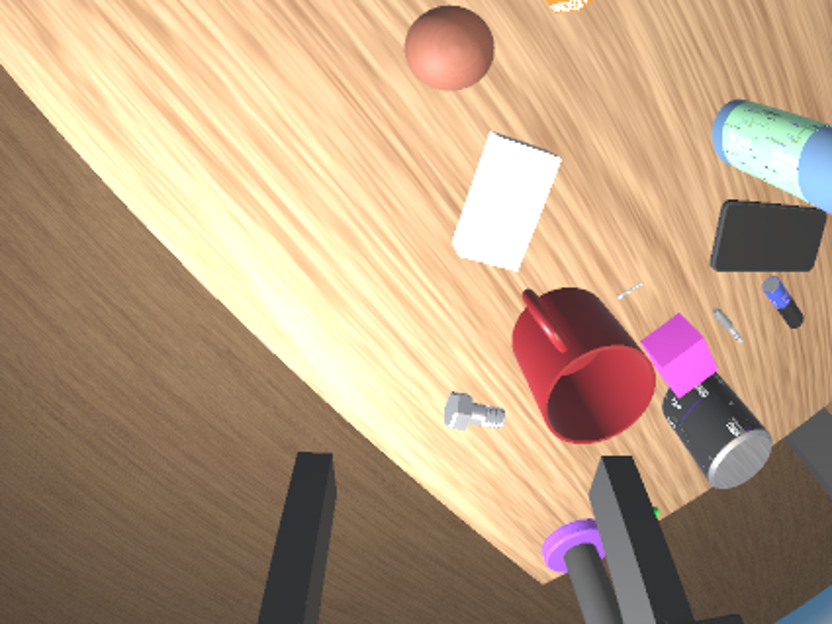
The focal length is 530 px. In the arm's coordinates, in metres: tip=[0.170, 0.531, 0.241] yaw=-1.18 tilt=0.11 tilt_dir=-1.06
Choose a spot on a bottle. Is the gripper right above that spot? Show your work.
Bottle: at (809, 161)
Spot straight below the gripper: (402, 210)
Gap right in the picture ≈ 0.250 m
Gap up in the picture ≈ 0.087 m
Picture right, in the arm's axes = (cos(yaw), sin(yaw)) = (cos(-1.18), sin(-1.18)) = (0.381, -0.925)
Picture up, in the arm's axes = (-sin(yaw), cos(yaw)) = (0.925, 0.381)
Move = gap right × picture right + gap up × picture up = 0.250 × (0.381, -0.925) + 0.087 × (0.925, 0.381) = (0.176, -0.198) m
Goal = tip + move = (0.170, 0.531) + (0.176, -0.198) = (0.346, 0.333) m
Distance to move = √(0.176² + (-0.198)²) = 0.265 m
Lined up (within 0.02 m)? 0.265 ≥ 0.02, so no
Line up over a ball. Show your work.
Ball: at (449, 47)
Spot straight below the gripper: (402, 210)
Gap right in the picture ≈ 0.020 m
Gap up in the picture ≈ 0.119 m
Picture right, in the arm's axes = (cos(yaw), sin(yaw)) = (cos(-1.18), sin(-1.18)) = (0.381, -0.925)
Picture up, in the arm's axes = (-sin(yaw), cos(yaw)) = (0.925, 0.381)
Move = gap right × picture right + gap up × picture up = 0.020 × (0.381, -0.925) + 0.119 × (0.925, 0.381) = (0.118, 0.027) m
Goal = tip + move = (0.170, 0.531) + (0.118, 0.027) = (0.288, 0.558) m
Distance to move = √(0.118² + 0.027²) = 0.121 m
Lined up before the move (within 0.02 m)? 0.121 ≥ 0.02, so no
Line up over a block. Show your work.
Block: at (504, 202)
Spot straight below the gripper: (402, 210)
Gap right in the picture ≈ 0.067 m
Gap up in the picture ≈ 0.016 m
Picture right, in the arm's axes = (cos(yaw), sin(yaw)) = (cos(-1.18), sin(-1.18)) = (0.381, -0.925)
Picture up, in the arm's axes = (-sin(yaw), cos(yaw)) = (0.925, 0.381)
Move = gap right × picture right + gap up × picture up = 0.067 × (0.381, -0.925) + 0.016 × (0.925, 0.381) = (0.040, -0.056) m
Goal = tip + move = (0.170, 0.531) + (0.040, -0.056) = (0.210, 0.475) m
Distance to move = √(0.040² + (-0.056)²) = 0.069 m
Lined up before the move (within 0.02 m)? 0.069 ≥ 0.02, so no
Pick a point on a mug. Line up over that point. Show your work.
Mug: at (594, 382)
Spot straight below the gripper: (402, 210)
Gap right in the picture ≈ 0.168 m
Gap up in the picture ≈ -0.143 m
Picture right, in the arm's axes = (cos(yaw), sin(yaw)) = (cos(-1.18), sin(-1.18)) = (0.381, -0.925)
Picture up, in the arm's axes = (-sin(yaw), cos(yaw)) = (0.925, 0.381)
Move = gap right × picture right + gap up × picture up = 0.168 × (0.381, -0.925) + (-0.143) × (0.925, 0.381) = (-0.068, -0.210) m
Goal = tip + move = (0.170, 0.531) + (-0.068, -0.210) = (0.102, 0.321) m
Distance to move = √((-0.068)² + (-0.210)²) = 0.221 m
Lined up before the move (within 0.02 m)? 0.221 ≥ 0.02, so no
